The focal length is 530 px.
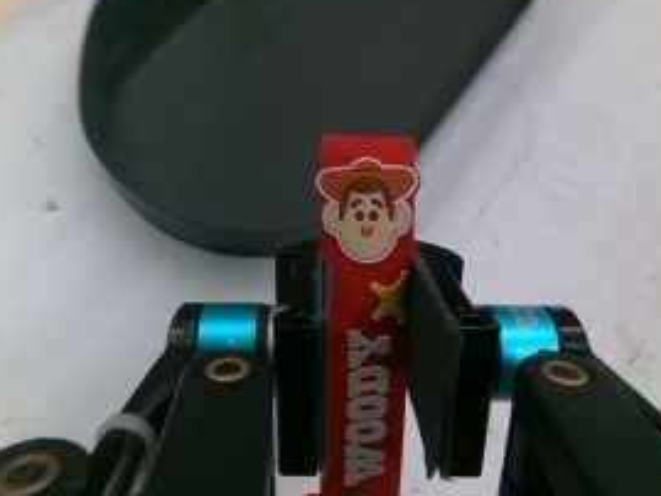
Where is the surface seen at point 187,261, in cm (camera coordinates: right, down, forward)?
(-6.0, 0.6, 22.1)

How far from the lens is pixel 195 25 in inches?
10.44

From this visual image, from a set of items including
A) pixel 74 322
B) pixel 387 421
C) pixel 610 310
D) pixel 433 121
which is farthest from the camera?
pixel 433 121

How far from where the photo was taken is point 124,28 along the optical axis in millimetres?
246

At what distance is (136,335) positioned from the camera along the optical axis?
20.7 centimetres

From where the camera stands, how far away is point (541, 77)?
0.285 meters

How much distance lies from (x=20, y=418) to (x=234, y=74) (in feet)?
0.577

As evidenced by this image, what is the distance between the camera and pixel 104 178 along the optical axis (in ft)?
0.756

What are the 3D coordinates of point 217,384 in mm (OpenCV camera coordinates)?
(-14, 17, 64)

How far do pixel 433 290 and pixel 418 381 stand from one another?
1.5cm

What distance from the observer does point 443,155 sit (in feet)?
0.846

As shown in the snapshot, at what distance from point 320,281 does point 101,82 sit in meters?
0.198

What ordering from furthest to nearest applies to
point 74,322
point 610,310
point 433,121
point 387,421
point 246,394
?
point 433,121 > point 610,310 > point 74,322 > point 387,421 > point 246,394

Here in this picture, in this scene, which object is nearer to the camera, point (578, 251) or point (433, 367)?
point (433, 367)

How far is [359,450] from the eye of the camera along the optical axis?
8.7 centimetres

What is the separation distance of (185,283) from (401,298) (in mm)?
152

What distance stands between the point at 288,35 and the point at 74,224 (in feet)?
0.461

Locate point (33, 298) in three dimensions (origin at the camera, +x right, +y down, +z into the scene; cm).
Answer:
(-11.9, 2.0, 20.7)

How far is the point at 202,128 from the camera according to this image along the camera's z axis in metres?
0.244

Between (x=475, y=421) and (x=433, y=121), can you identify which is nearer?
(x=475, y=421)

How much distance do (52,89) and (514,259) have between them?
22.6cm

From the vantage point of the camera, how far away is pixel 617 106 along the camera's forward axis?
28.4 cm

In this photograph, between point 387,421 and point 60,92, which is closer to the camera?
point 387,421
